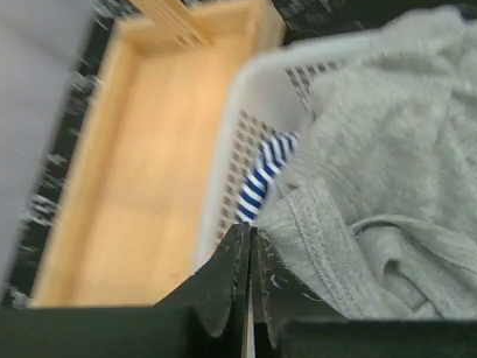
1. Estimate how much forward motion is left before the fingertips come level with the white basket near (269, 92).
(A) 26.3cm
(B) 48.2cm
(A)
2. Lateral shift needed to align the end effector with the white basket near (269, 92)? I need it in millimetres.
Right by 10mm.
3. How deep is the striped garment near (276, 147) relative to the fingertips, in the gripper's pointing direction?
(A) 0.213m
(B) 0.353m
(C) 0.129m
(A)
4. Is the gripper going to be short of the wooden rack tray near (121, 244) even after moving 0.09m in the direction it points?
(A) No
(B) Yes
(B)
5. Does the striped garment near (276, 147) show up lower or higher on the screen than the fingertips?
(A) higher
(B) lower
(A)
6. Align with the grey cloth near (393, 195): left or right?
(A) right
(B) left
(A)
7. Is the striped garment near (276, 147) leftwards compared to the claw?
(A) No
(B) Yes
(A)
